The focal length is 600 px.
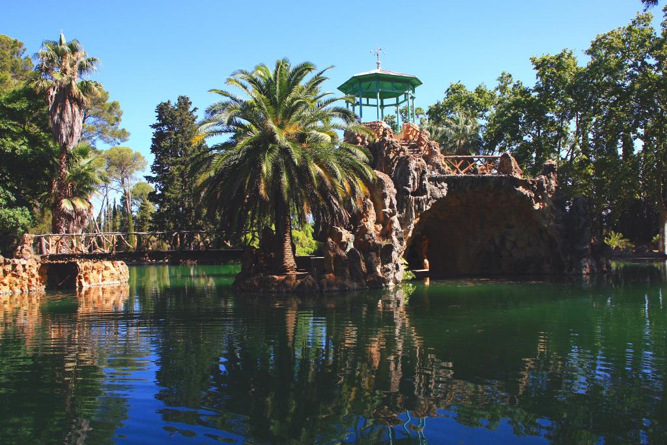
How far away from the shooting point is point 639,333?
42.5 feet

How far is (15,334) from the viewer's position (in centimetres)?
1421

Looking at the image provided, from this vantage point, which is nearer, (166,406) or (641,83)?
(166,406)

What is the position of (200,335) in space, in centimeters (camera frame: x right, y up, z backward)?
(-302, -259, -1359)

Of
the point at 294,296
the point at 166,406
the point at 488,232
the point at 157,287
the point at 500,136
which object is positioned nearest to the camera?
the point at 166,406

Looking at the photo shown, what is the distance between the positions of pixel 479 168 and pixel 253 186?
13.2 meters

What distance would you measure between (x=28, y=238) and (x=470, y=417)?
29149 mm

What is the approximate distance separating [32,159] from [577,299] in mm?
27980

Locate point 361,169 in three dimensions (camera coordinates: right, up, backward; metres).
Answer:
(1.14, 2.15, -23.98)

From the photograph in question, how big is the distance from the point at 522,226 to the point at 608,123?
1408 centimetres

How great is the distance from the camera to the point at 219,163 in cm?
2223

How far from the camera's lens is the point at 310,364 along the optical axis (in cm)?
1046

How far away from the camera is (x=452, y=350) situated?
37.4 feet

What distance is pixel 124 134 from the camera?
67188 millimetres

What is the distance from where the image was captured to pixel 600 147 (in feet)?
139

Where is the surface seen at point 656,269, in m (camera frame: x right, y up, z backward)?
(17.64, -2.56, -32.47)

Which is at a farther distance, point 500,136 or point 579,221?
point 500,136

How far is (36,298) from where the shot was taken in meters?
23.0

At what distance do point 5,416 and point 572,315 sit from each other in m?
13.3

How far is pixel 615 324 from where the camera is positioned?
14297 mm

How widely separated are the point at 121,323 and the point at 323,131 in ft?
38.2

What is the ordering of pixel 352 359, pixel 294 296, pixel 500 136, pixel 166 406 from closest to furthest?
1. pixel 166 406
2. pixel 352 359
3. pixel 294 296
4. pixel 500 136
